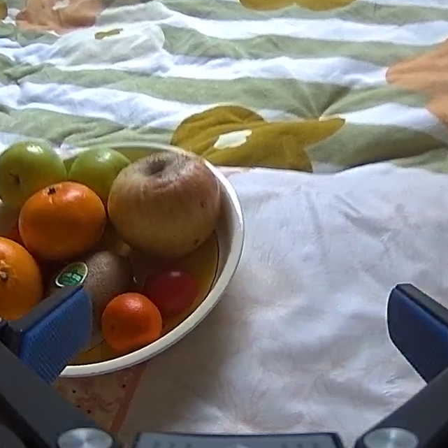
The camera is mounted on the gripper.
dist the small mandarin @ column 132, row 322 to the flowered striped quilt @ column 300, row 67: 65.6 centimeters
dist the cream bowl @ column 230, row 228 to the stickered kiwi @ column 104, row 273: 8.4 centimeters
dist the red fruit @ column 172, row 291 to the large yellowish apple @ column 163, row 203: 5.2 centimeters
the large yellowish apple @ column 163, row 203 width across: 7.2 centimeters
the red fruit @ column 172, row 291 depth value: 30.2 centimeters
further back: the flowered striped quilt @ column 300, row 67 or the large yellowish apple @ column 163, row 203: The flowered striped quilt
